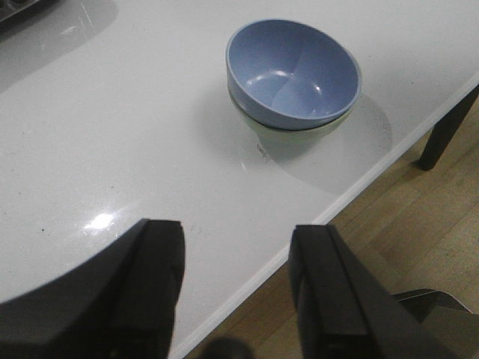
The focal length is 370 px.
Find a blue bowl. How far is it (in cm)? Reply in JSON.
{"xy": [295, 80], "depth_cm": 41.3}
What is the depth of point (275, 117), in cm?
32.4
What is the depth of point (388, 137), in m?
0.390
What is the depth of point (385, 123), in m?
0.399
